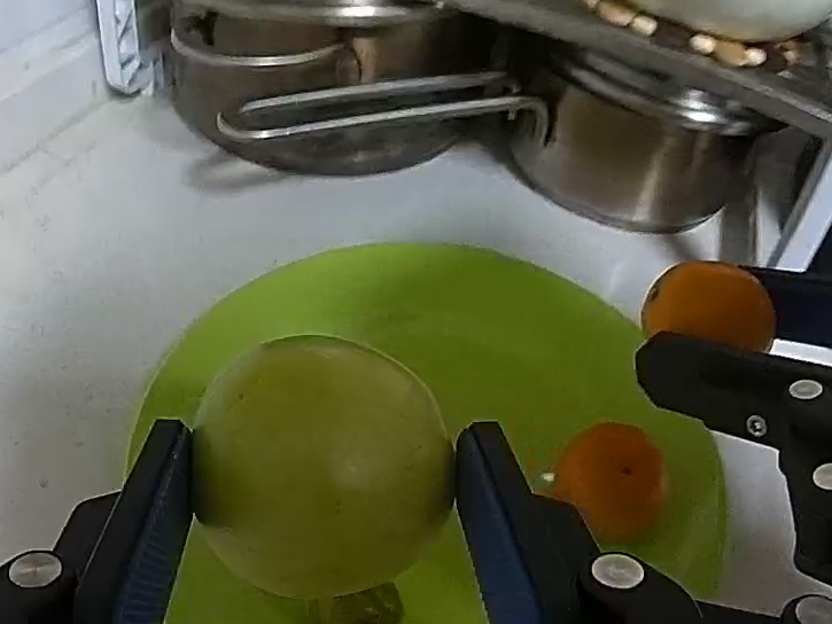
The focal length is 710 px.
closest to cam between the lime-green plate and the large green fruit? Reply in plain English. The large green fruit.
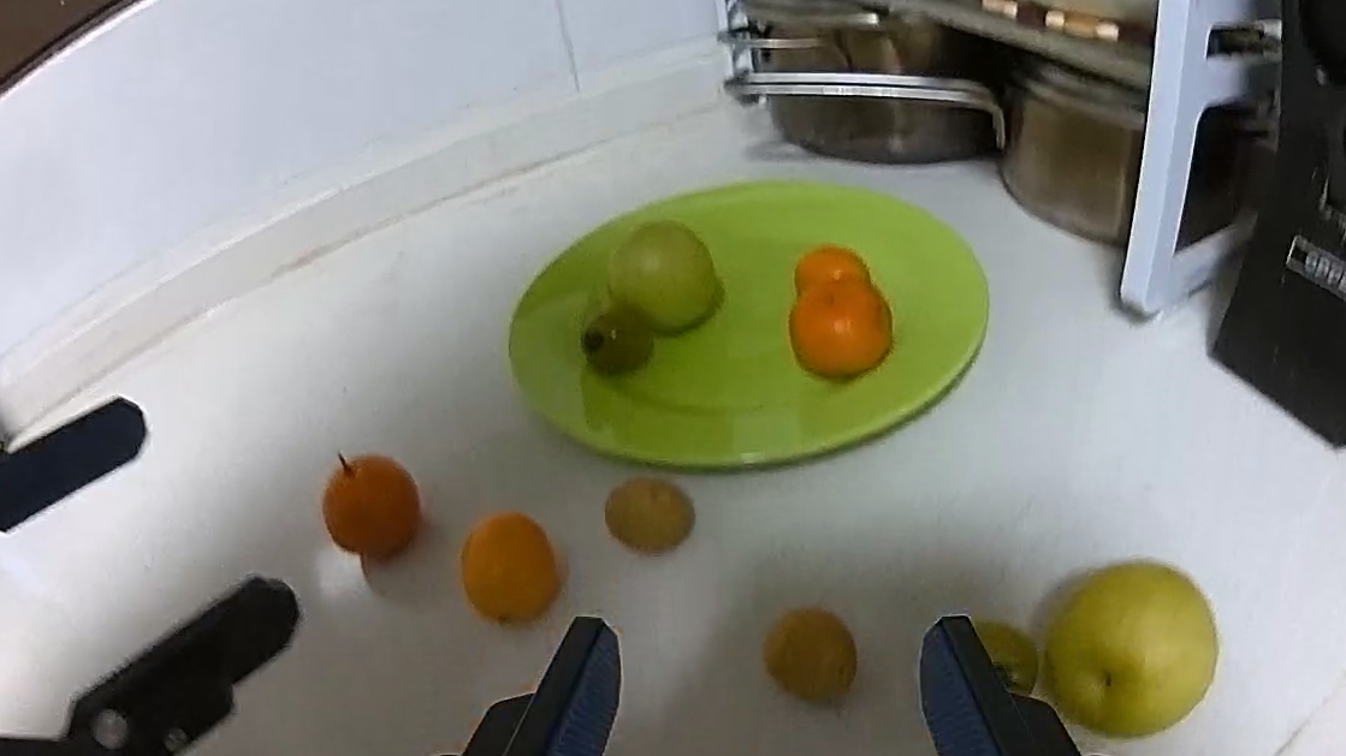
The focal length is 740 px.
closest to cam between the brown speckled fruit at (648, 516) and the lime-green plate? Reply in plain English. The brown speckled fruit.
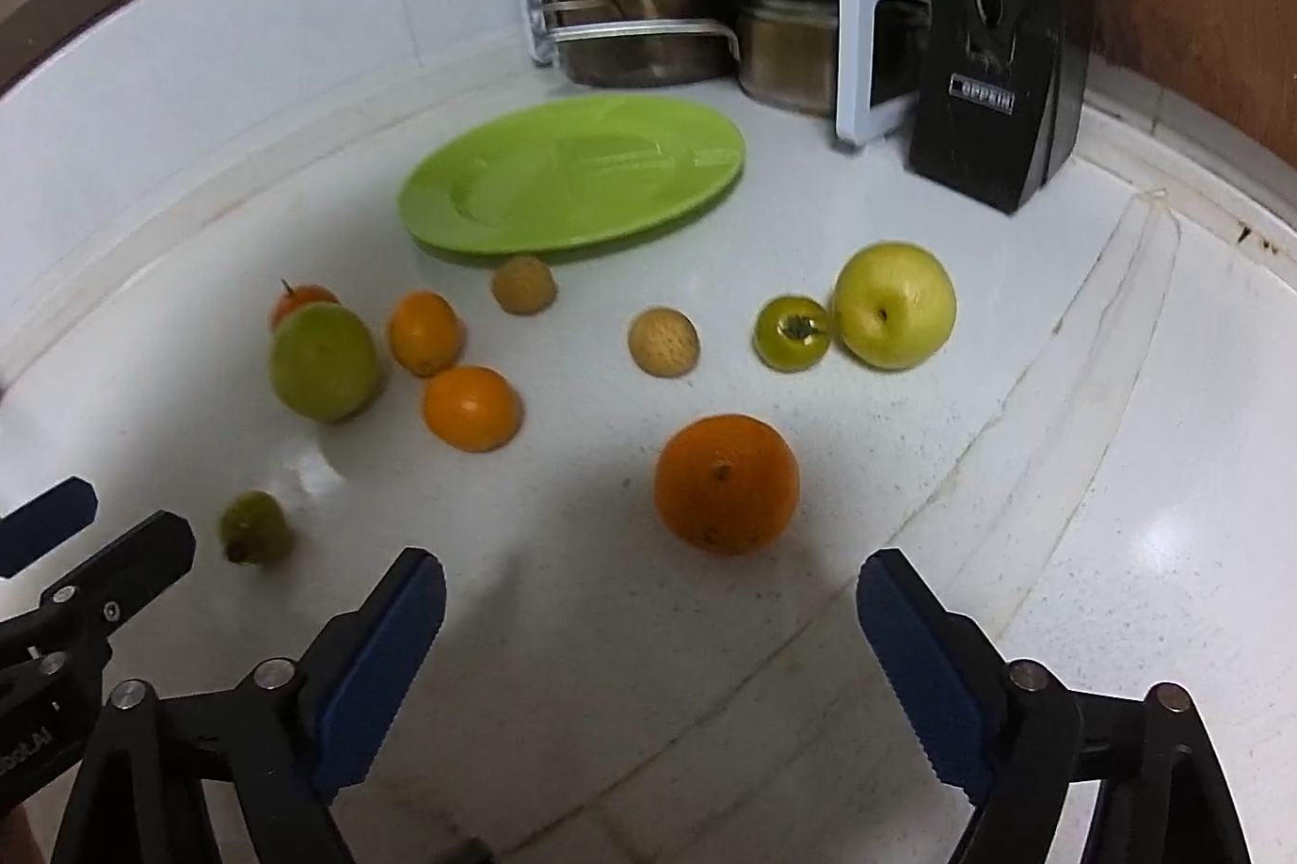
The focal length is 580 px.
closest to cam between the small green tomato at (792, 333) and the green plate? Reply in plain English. The small green tomato.
